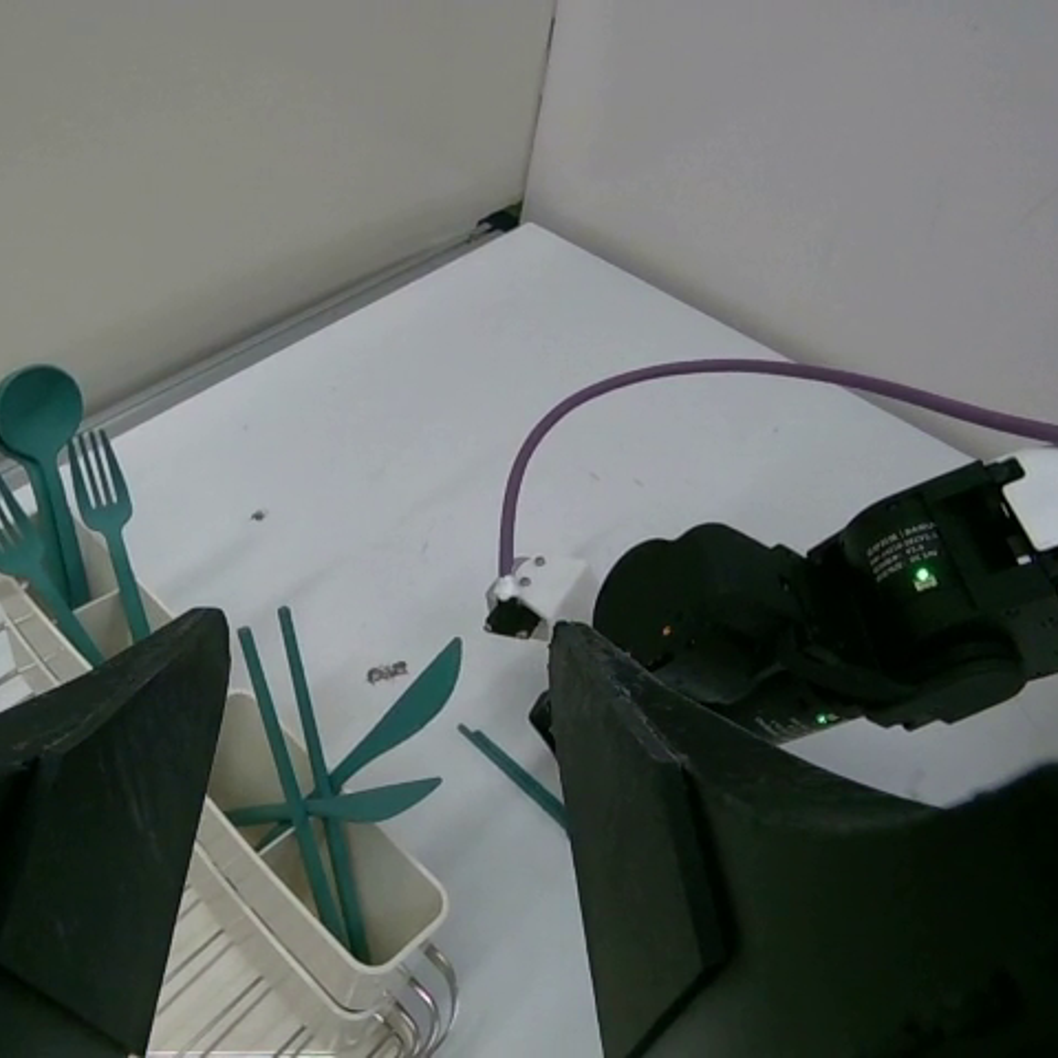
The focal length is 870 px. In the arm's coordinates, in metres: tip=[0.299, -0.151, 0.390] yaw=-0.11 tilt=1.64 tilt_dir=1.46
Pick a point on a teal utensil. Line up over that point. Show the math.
Teal utensil: at (309, 847)
Where the gripper would land: (356, 999)
Error right in the picture ≈ -0.021 m
Error up in the picture ≈ 0.051 m
Picture right, in the arm's axes = (cos(yaw), sin(yaw)) = (cos(-0.11), sin(-0.11)) = (0.994, -0.110)
Picture up, in the arm's axes = (-sin(yaw), cos(yaw)) = (0.110, 0.994)
Move = error right * picture right + error up * picture up = -0.021 * (0.994, -0.110) + 0.051 * (0.110, 0.994) = (-0.015, 0.053) m
Goal = tip + move = (0.299, -0.151) + (-0.015, 0.053) = (0.284, -0.098) m
Distance to move = sqrt((-0.015)^2 + 0.053^2) = 0.055 m
Already lined up (within 0.02 m)? 0.055 >= 0.02, so no
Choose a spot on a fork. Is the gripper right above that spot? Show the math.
Fork: at (9, 538)
Where the gripper would land: (356, 999)
Error right in the picture ≈ -0.156 m
Error up in the picture ≈ 0.158 m
Picture right, in the arm's axes = (cos(yaw), sin(yaw)) = (cos(-0.11), sin(-0.11)) = (0.994, -0.110)
Picture up, in the arm's axes = (-sin(yaw), cos(yaw)) = (0.110, 0.994)
Move = error right * picture right + error up * picture up = -0.156 * (0.994, -0.110) + 0.158 * (0.110, 0.994) = (-0.138, 0.174) m
Goal = tip + move = (0.299, -0.151) + (-0.138, 0.174) = (0.161, 0.023) m
Distance to move = sqrt((-0.138)^2 + 0.174^2) = 0.222 m
Lined up (within 0.02 m)? 0.222 >= 0.02, so no
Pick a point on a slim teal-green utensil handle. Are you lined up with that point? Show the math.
Slim teal-green utensil handle: at (133, 600)
Where the gripper would land: (356, 999)
Error right in the picture ≈ -0.112 m
Error up in the picture ≈ 0.162 m
Picture right, in the arm's axes = (cos(yaw), sin(yaw)) = (cos(-0.11), sin(-0.11)) = (0.994, -0.110)
Picture up, in the arm's axes = (-sin(yaw), cos(yaw)) = (0.110, 0.994)
Move = error right * picture right + error up * picture up = -0.112 * (0.994, -0.110) + 0.162 * (0.110, 0.994) = (-0.094, 0.173) m
Goal = tip + move = (0.299, -0.151) + (-0.094, 0.173) = (0.205, 0.022) m
Distance to move = sqrt((-0.094)^2 + 0.173^2) = 0.197 m
Lined up (within 0.02 m)? 0.197 >= 0.02, so no
